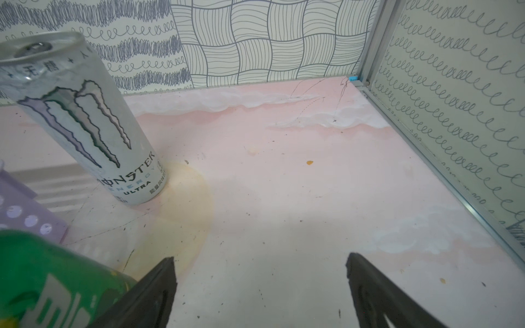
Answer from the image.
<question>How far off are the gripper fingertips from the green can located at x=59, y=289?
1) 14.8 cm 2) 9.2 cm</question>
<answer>2</answer>
